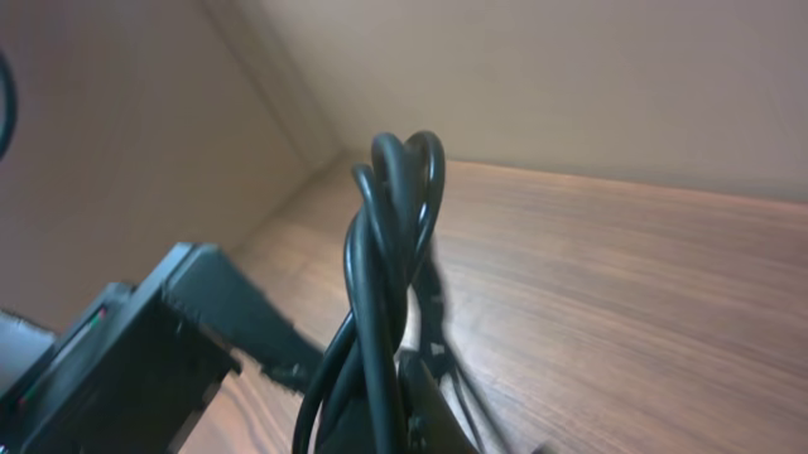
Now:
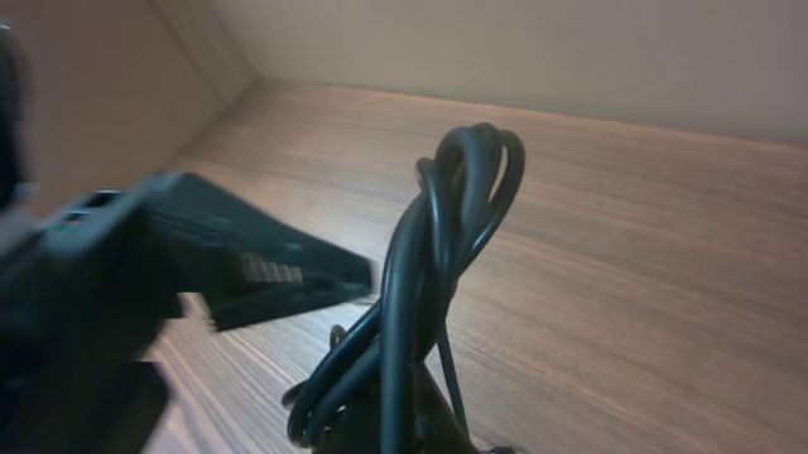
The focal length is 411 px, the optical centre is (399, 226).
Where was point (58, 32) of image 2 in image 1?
[189, 116]
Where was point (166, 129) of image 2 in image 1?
[262, 194]
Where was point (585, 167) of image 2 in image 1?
[673, 238]
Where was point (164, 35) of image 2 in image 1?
[268, 115]
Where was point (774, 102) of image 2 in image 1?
out of view
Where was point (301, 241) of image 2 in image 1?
moved
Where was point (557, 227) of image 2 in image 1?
[645, 301]
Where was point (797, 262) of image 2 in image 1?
out of view
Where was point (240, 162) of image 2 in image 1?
[325, 224]
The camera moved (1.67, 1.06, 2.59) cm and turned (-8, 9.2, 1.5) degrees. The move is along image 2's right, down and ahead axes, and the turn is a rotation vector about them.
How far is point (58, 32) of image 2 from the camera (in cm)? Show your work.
In image 1: (189, 116)
Lens distortion: small
Corrected for the turn = (189, 116) rotated by (8, -9.2, -1.5) degrees = (79, 43)
Disparity in x = 79 - 58 = 21 px
Pixels from centre = 79 - 399 = -320 px
Depth = (focal length × move right - pixels from centre × move ahead) / disparity = (411 × 1.67 - (-320) × 2.59) / 21 = (686.37 - (-828.8)) / 21 = 1515.17 / 21 = 72.2 cm
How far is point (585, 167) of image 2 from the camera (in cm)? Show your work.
In image 1: (673, 238)
Lens distortion: small
Corrected for the turn = (673, 238) rotated by (8, -9.2, -1.5) degrees = (587, 176)
Disparity in y = 176 - 167 = 9 px, too small to triangulate
Estimated depth ≈ 54.9 cm
